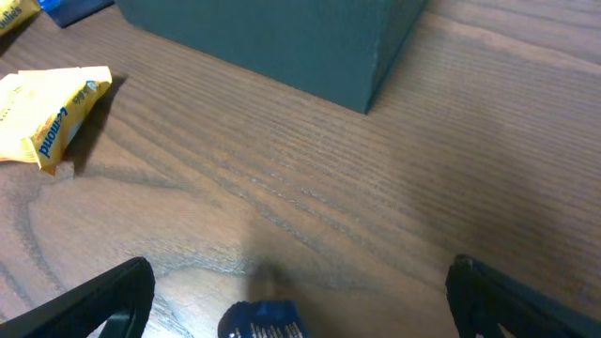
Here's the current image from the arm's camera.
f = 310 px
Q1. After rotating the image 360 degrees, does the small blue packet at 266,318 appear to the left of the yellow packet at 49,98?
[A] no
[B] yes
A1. [A]

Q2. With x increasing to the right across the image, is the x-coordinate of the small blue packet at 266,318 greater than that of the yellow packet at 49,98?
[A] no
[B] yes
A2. [B]

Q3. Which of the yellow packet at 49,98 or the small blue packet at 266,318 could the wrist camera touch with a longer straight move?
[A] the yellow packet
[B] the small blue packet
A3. [A]

